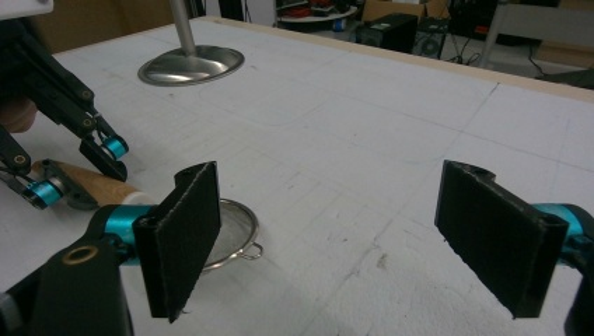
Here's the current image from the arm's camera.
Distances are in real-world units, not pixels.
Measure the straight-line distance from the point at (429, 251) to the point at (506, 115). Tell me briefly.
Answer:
They're about 7.7 inches apart.
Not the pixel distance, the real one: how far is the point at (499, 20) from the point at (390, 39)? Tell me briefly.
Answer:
About 23.8 inches apart.
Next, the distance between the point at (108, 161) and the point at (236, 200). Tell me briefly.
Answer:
Roughly 3.6 inches in a straight line.
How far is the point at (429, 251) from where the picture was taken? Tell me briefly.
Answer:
Estimated at 6.9 inches.
